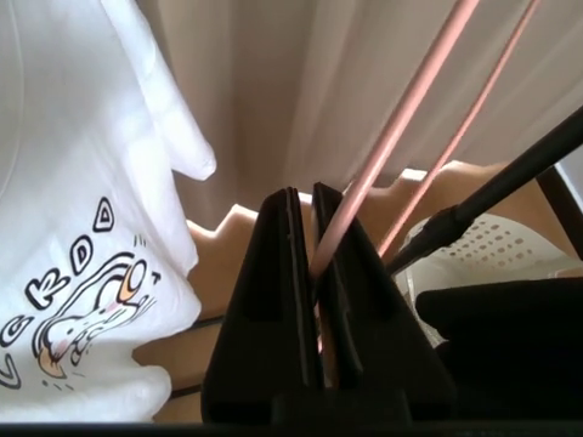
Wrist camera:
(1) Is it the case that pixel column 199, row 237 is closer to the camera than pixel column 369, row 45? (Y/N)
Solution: N
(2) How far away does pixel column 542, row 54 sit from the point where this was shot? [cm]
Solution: 87.2 cm
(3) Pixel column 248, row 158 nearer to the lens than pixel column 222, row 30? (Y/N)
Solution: N
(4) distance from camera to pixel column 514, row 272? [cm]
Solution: 113.0 cm
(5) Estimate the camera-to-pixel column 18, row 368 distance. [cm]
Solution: 32.5 cm
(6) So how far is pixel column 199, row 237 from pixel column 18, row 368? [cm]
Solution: 89.6 cm
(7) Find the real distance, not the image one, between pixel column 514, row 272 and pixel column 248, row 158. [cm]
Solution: 80.3 cm
